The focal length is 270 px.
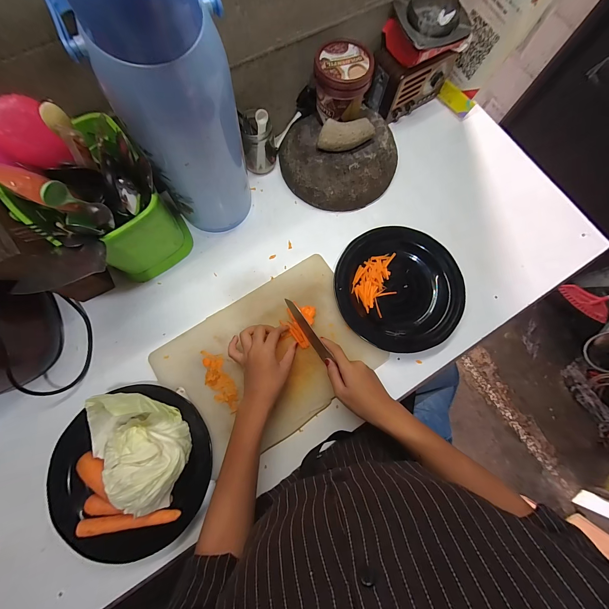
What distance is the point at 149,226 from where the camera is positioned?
1.320 feet

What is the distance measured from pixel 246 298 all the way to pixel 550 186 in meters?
0.671

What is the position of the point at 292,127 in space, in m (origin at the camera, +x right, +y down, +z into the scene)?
(-0.024, -0.345, 0.531)

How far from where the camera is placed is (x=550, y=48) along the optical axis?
1.183 meters

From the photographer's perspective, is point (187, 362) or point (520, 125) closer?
point (187, 362)

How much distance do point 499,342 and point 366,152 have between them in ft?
4.454

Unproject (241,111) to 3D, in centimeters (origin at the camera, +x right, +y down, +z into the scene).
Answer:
(-11.0, -33.9, 47.8)

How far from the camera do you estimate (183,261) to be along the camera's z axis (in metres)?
0.507

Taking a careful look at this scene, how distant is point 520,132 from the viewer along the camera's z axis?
4.341 feet

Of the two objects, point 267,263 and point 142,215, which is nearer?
point 142,215

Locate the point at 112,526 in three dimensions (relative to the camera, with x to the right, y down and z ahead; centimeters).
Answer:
(-26.8, 31.1, 38.0)

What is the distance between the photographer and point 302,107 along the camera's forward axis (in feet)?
1.772

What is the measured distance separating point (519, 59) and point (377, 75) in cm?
135.8

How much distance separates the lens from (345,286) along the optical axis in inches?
18.98

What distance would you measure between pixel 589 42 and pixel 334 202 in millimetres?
1327

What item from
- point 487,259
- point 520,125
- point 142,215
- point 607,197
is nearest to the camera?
point 142,215

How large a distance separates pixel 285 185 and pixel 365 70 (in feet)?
0.738

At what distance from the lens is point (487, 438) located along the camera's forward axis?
1272 mm

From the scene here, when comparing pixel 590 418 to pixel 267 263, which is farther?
pixel 590 418

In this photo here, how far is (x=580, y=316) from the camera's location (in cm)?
135.7

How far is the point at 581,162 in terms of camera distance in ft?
3.688

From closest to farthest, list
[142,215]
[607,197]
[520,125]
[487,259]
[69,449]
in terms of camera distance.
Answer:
[142,215] → [69,449] → [487,259] → [607,197] → [520,125]

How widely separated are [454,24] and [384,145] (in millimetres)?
211
